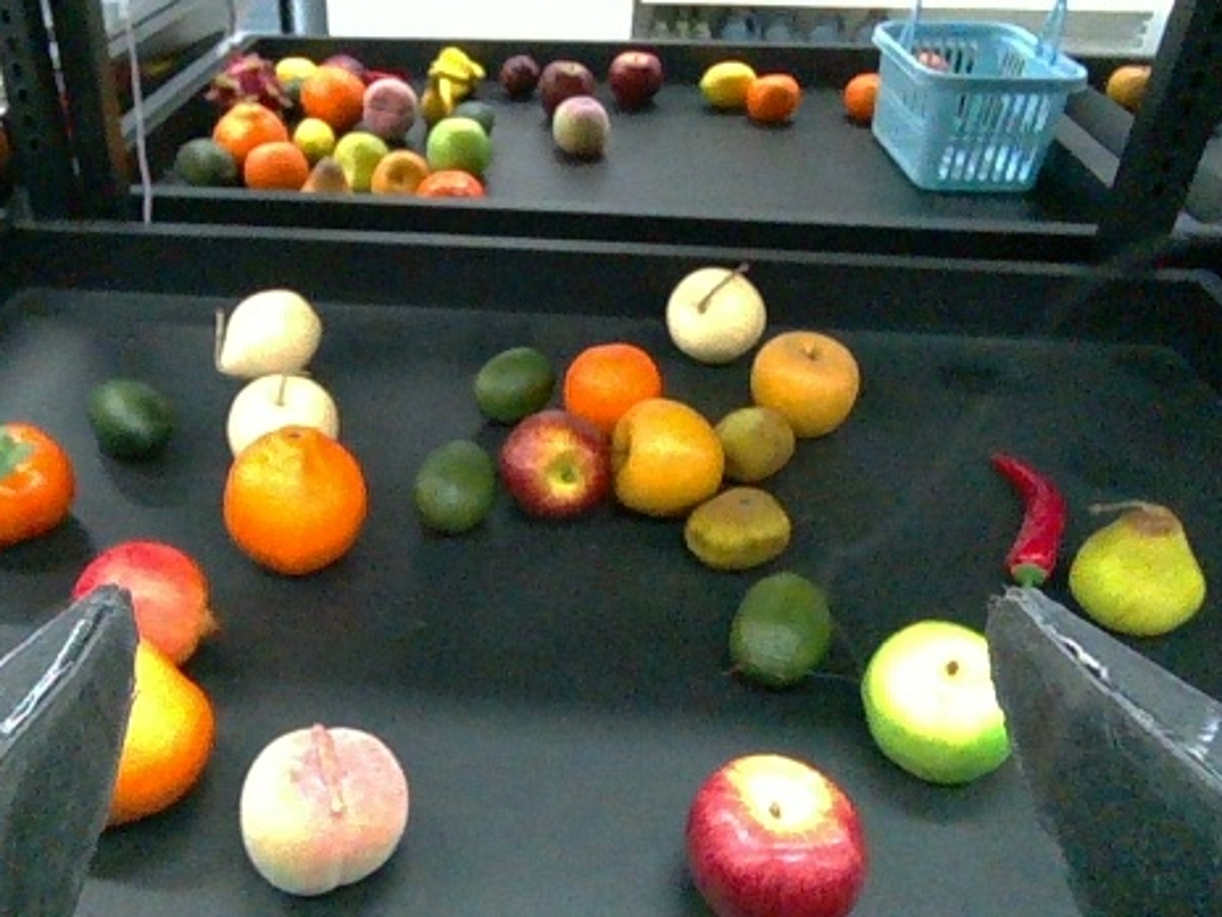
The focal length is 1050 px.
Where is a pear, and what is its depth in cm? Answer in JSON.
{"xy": [1133, 567], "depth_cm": 69.5}
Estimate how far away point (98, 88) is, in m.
1.143
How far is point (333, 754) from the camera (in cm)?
52.4
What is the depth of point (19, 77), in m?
1.119
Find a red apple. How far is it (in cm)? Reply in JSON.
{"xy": [778, 844], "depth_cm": 48.9}
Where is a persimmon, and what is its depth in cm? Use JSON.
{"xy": [9, 483], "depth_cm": 73.3}
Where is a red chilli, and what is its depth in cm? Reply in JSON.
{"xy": [1036, 512], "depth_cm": 80.3}
